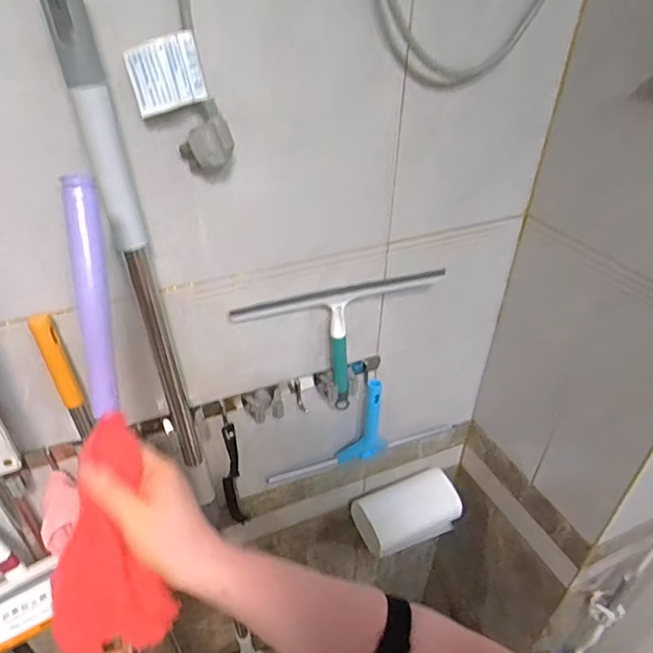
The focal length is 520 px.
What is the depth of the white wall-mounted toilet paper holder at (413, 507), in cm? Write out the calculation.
Edge pixels: (358, 533), (457, 493)
Actual size across the view ~ 19.9 cm
Apparent size = sqrt((457 - 358)**2 + (533 - 493)**2) = 107 px
Depth = focal length * actual size / apparent size = 520 * 19.9 / 107 = 96.7 cm
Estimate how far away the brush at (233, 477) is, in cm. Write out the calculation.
Edge pixels: (224, 423), (238, 524)
Actual size across the view ~ 15.5 cm
Apparent size = sqrt((238 - 224)**2 + (524 - 423)**2) = 102 px
Depth = focal length * actual size / apparent size = 520 * 15.5 / 102 = 79.0 cm
